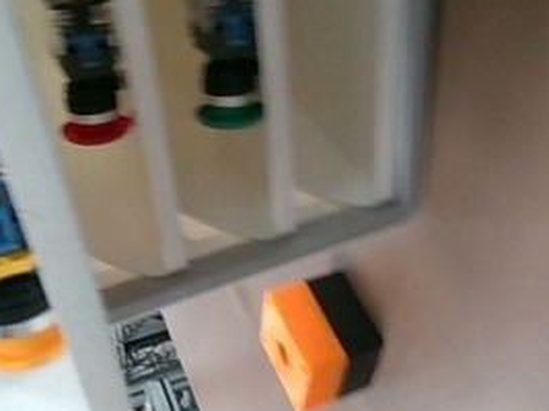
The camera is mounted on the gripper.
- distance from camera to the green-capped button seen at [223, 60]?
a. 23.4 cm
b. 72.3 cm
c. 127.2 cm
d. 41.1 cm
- d
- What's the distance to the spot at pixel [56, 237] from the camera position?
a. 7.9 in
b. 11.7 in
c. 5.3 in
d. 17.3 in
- a
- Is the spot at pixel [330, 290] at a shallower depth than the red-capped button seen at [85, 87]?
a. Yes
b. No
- b
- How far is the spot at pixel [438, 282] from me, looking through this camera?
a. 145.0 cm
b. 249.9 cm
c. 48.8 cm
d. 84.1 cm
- c
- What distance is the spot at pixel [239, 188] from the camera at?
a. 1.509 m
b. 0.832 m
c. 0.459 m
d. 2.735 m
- c
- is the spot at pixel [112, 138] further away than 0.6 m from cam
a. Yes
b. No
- b
